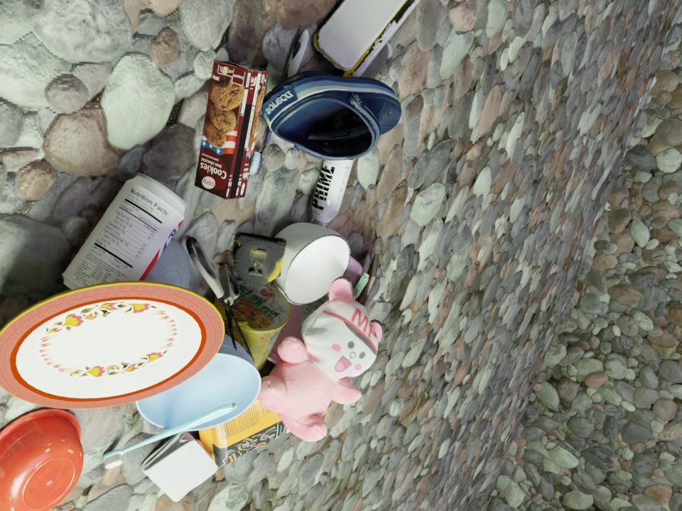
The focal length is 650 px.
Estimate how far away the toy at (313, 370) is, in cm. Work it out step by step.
Edge pixels: (377, 321), (284, 426)
Physical span: about 19.5 cm
Apparent span = sqrt((377 - 284)^2 + (426 - 321)^2) = 140 px
Distance from the camera = focal length * physical span / apparent span = 650 * 19.5 / 140 = 90.5 cm
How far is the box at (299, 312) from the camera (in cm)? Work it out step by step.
Edge pixels: (361, 263), (267, 358)
Physical span: about 20.8 cm
Apparent span = sqrt((361 - 267)^2 + (358 - 263)^2) = 134 px
Distance from the camera = focal length * physical span / apparent span = 650 * 20.8 / 134 = 100.9 cm
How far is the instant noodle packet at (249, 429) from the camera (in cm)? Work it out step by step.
Edge pixels: (207, 452), (277, 415)
Physical span: about 11.9 cm
Apparent span = sqrt((277 - 207)^2 + (452 - 415)^2) = 79 px
Distance from the camera = focal length * physical span / apparent span = 650 * 11.9 / 79 = 97.9 cm
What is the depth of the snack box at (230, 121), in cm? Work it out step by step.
Edge pixels: (242, 66), (218, 196)
Physical span: about 14.7 cm
Apparent span = sqrt((242 - 218)^2 + (196 - 66)^2) = 132 px
Distance from the camera = focal length * physical span / apparent span = 650 * 14.7 / 132 = 72.4 cm
